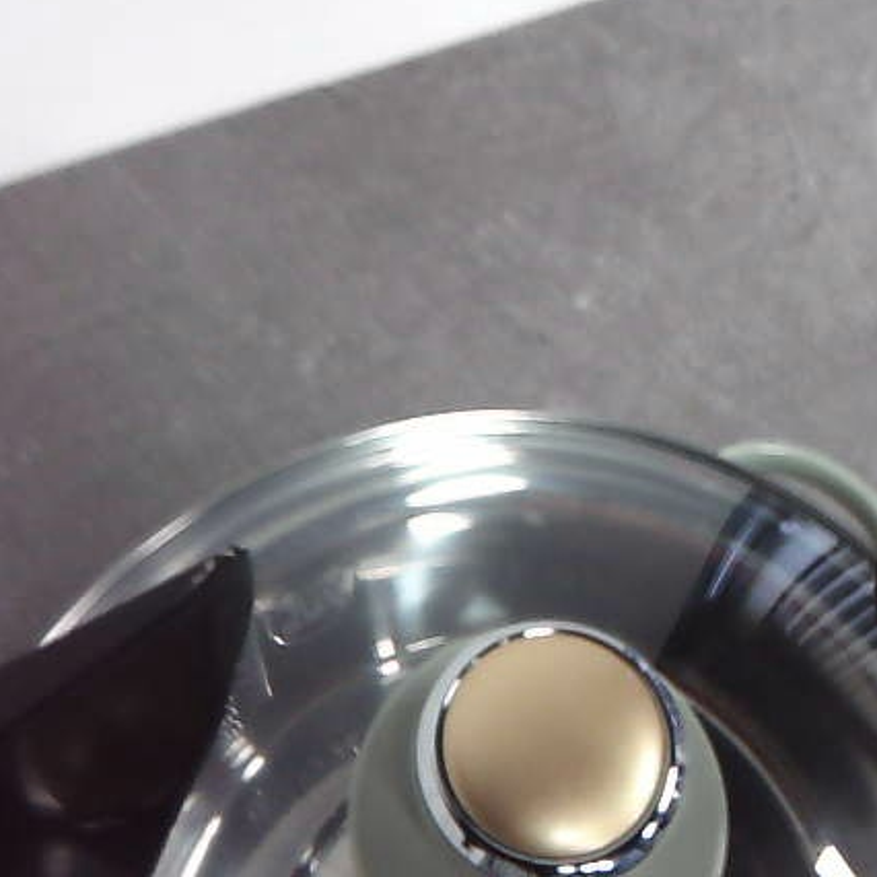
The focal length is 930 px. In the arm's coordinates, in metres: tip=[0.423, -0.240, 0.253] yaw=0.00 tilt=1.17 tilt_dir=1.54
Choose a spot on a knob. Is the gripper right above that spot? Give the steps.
Knob: at (558, 750)
Where the gripper would land: (550, 725)
Offset right in the picture ≈ 0.001 m
Offset up in the picture ≈ -0.004 m
Picture right, in the arm's axes = (cos(yaw), sin(yaw)) = (cos(0.00), sin(0.00)) = (1.000, 0.000)
Picture up, in the arm's axes = (-sin(yaw), cos(yaw)) = (0.000, 1.000)
Move = offset right * picture right + offset up * picture up = 0.001 * (1.000, 0.000) + (-0.004) * (0.000, 1.000) = (0.001, -0.004) m
New position = tip + move = (0.423, -0.240) + (0.001, -0.004) = (0.424, -0.244) m
Distance to move = sqrt(0.001^2 + (-0.004)^2) = 0.004 m
Lined up (within 0.02 m)? 0.004 < 0.02, so yes
